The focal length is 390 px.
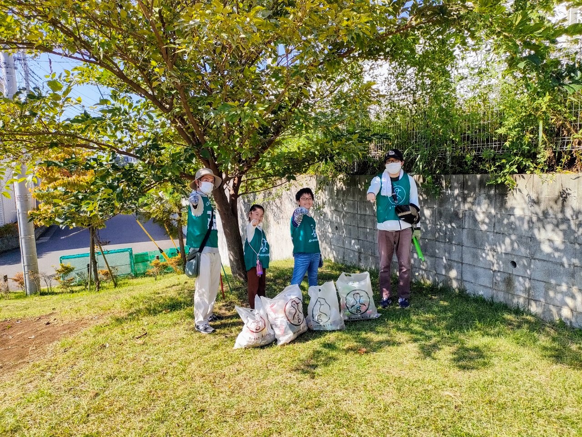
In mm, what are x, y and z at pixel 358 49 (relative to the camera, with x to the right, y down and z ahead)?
(869, -2160, 4945)

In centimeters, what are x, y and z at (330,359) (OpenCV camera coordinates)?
(35, 127, 348)

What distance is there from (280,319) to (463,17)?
4.10 m

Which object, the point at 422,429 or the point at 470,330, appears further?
the point at 470,330

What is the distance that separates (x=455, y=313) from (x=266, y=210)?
7125 mm

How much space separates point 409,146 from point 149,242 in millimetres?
18631

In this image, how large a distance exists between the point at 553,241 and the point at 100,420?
428 centimetres

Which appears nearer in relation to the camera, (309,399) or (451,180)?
(309,399)

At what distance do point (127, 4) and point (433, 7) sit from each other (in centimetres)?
349

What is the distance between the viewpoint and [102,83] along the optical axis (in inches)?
224

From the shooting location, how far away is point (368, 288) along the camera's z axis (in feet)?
13.9

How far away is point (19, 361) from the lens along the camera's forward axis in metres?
4.04

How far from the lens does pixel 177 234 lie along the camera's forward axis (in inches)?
566

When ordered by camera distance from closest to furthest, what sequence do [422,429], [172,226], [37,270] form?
[422,429], [37,270], [172,226]

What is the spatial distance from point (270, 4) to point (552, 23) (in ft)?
8.95

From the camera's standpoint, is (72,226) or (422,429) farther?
(72,226)

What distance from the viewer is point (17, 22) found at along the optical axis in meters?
4.17

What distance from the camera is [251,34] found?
3424mm

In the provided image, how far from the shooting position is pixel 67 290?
9.60 metres

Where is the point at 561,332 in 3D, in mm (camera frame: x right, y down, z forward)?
(2565, 1075, 3664)

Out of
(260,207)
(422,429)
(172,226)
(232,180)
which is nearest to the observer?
(422,429)

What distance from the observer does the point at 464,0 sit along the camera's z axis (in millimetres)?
4465

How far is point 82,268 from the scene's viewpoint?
10.6 metres
